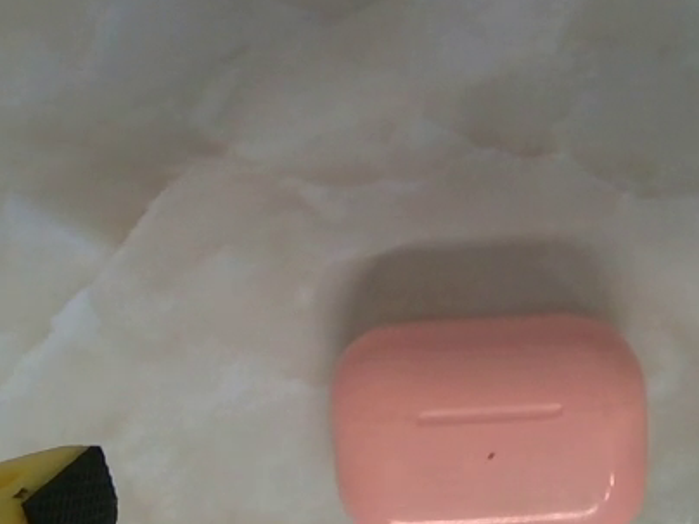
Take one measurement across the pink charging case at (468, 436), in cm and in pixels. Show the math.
Physical size ~ 5.7 cm
Edge pixels: (337, 443), (646, 427)
Apparent size = sqrt((646 - 337)**2 + (443 - 427)**2) = 309 px
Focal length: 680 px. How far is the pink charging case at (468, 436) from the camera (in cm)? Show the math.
Distance from the camera = focal length * physical size / apparent size = 680 * 5.7 / 309 = 12.5 cm
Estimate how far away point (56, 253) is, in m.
0.145
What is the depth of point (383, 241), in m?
0.141
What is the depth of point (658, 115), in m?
0.136
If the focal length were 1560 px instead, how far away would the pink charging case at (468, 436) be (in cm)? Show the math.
Distance from the camera = focal length * physical size / apparent size = 1560 * 5.7 / 309 = 28.8 cm
